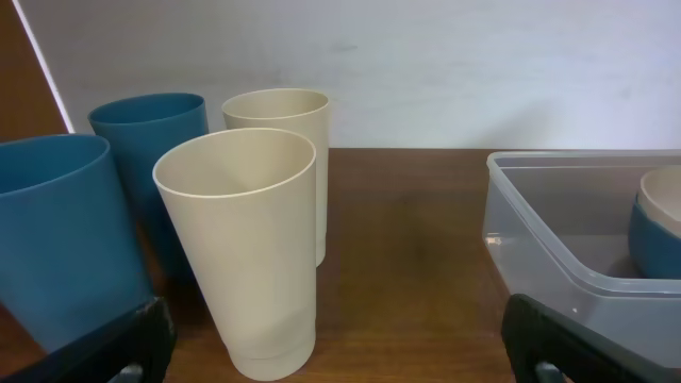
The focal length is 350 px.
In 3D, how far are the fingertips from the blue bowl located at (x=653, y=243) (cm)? Roughly 33.7 centimetres
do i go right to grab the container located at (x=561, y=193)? Yes
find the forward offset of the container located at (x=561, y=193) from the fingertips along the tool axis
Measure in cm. Roughly 26.4 centimetres
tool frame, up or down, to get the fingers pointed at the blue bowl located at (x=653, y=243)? Down
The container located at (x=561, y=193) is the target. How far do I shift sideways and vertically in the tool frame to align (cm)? Right 23.8 centimetres / down 9.2 centimetres
